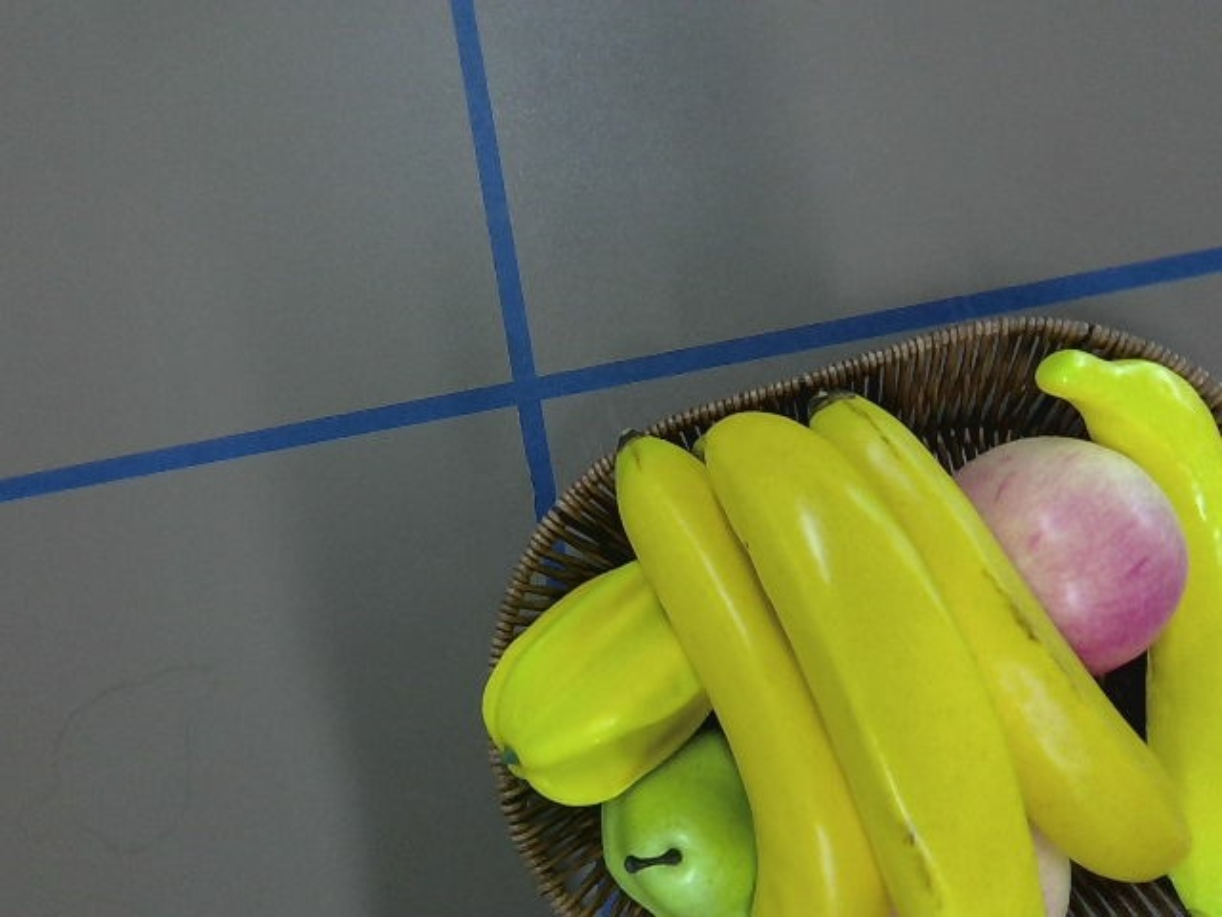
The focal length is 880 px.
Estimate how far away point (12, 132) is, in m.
0.400
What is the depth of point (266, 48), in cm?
39.3
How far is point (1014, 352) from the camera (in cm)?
32.8
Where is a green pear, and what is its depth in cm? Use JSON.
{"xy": [676, 830], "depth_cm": 28.5}
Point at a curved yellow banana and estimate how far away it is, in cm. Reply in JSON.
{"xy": [888, 667], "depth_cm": 23.8}
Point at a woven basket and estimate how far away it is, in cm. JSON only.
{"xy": [957, 383], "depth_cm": 33.8}
